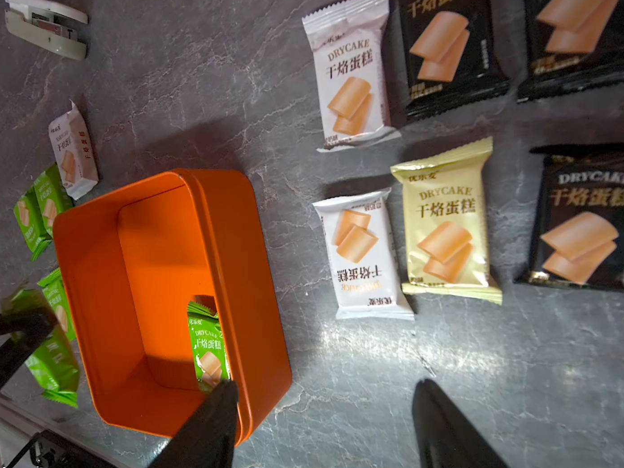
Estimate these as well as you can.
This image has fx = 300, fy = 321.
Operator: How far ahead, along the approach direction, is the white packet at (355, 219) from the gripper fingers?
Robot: 11.7 centimeters
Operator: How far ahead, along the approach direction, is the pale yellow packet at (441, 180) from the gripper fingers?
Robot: 10.3 centimeters
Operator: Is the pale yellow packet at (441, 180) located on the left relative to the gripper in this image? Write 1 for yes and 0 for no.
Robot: 0
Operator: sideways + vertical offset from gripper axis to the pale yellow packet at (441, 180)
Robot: right 6.7 centimeters; up 3.4 centimeters
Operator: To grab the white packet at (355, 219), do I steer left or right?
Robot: right
